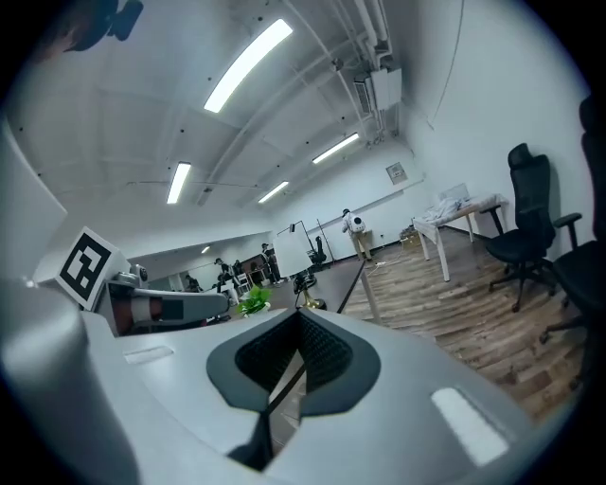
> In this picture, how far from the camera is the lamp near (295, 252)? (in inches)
23.3 inches
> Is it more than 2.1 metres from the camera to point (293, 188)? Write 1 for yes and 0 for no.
1
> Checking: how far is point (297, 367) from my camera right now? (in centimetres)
30.8 centimetres
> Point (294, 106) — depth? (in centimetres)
203.0 centimetres
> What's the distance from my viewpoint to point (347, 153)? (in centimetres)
372.9 centimetres
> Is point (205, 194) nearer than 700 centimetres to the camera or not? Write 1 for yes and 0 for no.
1
